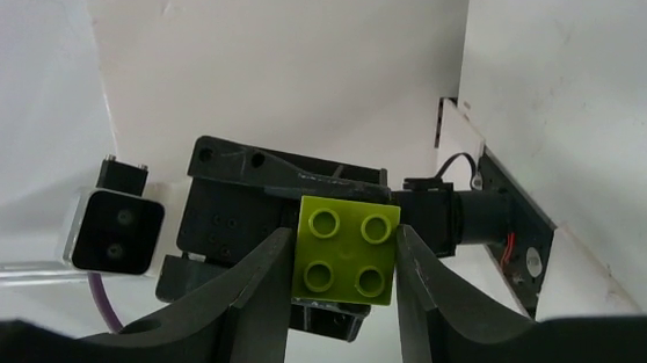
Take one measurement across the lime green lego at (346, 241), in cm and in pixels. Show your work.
Physical size ≈ 3.1 cm
Opposite edges: (340, 301), (351, 202)
Size in the image = √((351 − 340)² + (301 − 202)²) = 100 px
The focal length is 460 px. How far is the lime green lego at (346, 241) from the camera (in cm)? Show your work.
Depth = focal length × physical size ÷ size in the image = 460 × 3.1 ÷ 100 = 14.3 cm
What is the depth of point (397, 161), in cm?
83.0
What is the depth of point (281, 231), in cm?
13.7
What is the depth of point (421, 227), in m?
0.479
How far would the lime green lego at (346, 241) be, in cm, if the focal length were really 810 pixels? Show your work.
Depth = focal length × physical size ÷ size in the image = 810 × 3.1 ÷ 100 = 25.1 cm
